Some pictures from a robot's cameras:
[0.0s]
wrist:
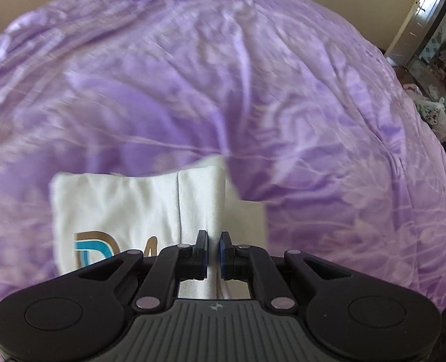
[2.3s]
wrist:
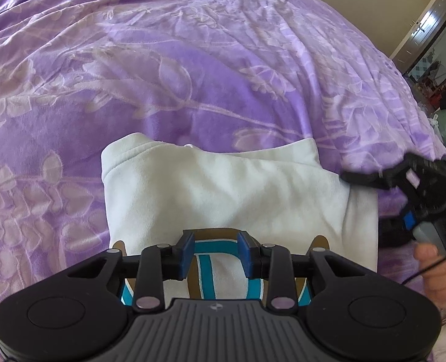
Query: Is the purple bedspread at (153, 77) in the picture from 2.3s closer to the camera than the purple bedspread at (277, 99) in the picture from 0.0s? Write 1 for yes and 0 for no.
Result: 1
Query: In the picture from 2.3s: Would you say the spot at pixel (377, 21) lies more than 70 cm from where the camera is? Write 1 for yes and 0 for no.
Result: 1
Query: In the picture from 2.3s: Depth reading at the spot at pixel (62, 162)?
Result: 17.7 cm
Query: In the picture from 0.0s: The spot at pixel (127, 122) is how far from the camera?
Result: 33.5 cm
